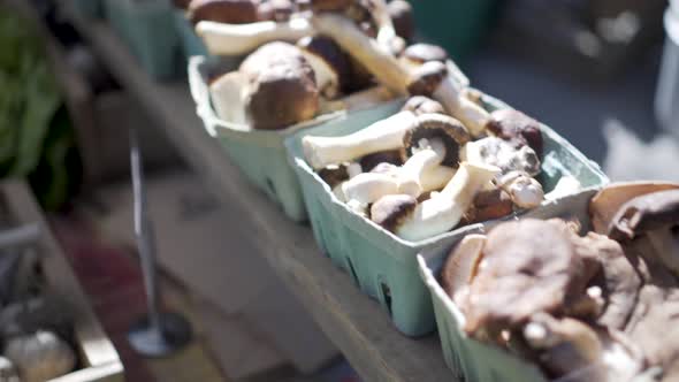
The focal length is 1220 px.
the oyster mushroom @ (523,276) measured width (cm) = 5
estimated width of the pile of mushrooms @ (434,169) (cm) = 12
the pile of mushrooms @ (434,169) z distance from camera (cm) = 55
